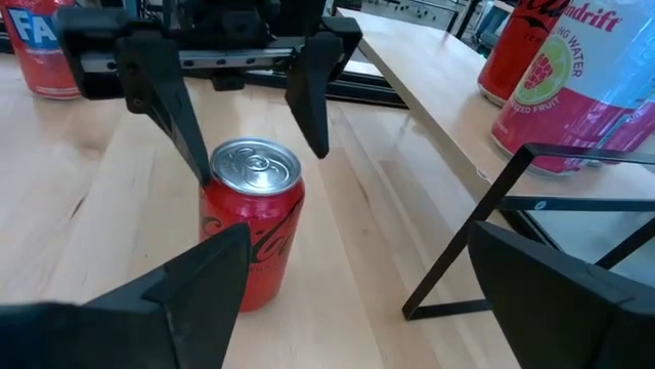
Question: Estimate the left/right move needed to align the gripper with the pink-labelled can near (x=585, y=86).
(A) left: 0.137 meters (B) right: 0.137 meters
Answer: B

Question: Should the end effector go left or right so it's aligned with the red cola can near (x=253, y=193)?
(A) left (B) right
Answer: A

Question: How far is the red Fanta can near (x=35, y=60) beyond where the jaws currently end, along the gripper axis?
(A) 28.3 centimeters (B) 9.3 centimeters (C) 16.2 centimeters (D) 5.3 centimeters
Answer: A

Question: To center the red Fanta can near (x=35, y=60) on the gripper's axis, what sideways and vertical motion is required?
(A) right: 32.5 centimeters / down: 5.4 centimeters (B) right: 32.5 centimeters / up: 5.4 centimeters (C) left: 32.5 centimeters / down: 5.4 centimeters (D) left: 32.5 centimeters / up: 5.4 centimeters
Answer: D

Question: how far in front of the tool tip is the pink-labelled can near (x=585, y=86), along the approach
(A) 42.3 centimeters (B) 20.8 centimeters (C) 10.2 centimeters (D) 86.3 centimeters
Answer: C

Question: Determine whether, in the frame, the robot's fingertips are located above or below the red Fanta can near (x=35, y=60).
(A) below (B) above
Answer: A

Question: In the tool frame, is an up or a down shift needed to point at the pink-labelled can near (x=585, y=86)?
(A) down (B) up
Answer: B

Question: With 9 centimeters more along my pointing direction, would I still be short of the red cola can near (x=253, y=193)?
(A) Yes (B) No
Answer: B

